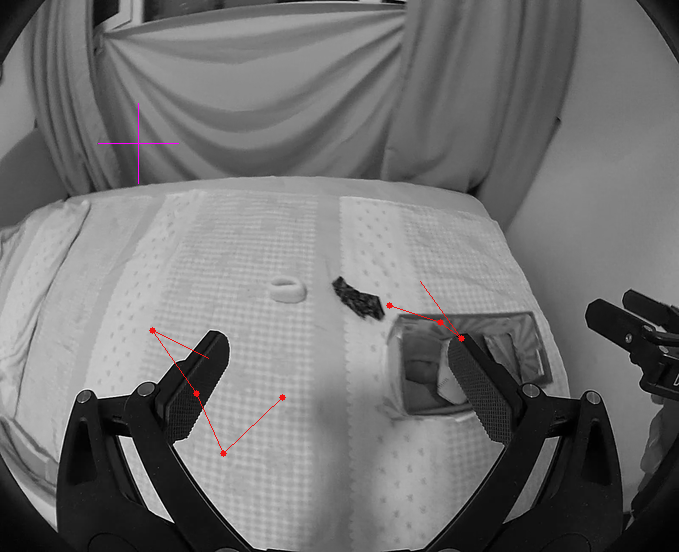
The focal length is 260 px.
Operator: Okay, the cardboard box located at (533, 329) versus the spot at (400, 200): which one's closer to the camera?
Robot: cardboard box located at (533, 329)
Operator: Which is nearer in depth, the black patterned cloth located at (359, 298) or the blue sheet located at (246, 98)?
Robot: black patterned cloth
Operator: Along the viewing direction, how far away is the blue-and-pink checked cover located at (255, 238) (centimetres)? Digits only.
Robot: 66.7
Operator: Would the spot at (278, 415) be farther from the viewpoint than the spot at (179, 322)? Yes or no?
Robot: No
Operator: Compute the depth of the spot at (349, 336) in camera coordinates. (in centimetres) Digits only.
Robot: 50.8
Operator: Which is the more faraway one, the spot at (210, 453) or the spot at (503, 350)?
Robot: spot at (503, 350)
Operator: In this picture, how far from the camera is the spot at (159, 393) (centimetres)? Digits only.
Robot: 6.0
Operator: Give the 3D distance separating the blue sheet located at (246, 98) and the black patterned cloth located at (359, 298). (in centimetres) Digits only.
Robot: 77.8
